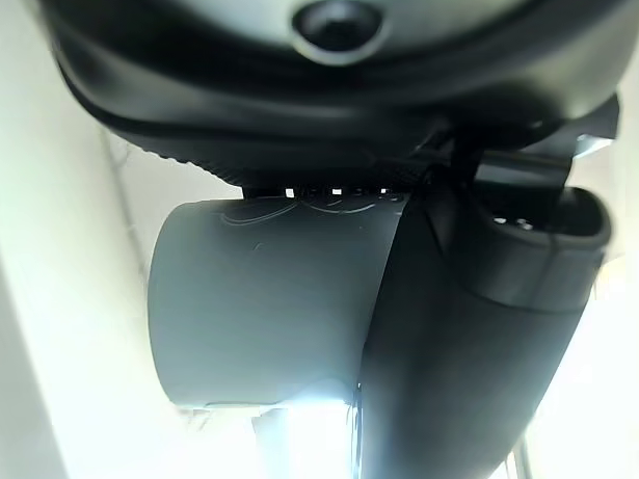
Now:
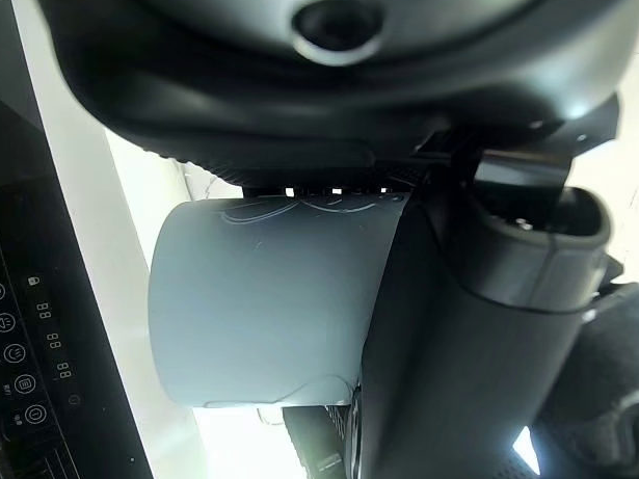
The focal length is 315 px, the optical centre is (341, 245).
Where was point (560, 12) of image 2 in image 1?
on the gripper
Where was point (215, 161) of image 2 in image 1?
on the gripper
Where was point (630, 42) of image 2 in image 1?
on the gripper
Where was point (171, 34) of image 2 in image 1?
on the gripper
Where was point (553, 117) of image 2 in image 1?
on the gripper
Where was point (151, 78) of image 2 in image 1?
on the gripper
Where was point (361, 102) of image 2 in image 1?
on the gripper
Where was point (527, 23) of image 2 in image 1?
on the gripper
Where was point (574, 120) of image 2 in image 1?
on the gripper
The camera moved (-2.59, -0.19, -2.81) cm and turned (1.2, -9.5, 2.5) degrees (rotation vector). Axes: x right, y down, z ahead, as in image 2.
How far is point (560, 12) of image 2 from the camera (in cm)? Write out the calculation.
In image 1: it moves with the camera, so can't triangulate
Depth by eye ≈ 3.8 cm
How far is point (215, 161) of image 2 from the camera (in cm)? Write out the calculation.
In image 1: it moves with the camera, so can't triangulate
Depth by eye ≈ 6.2 cm
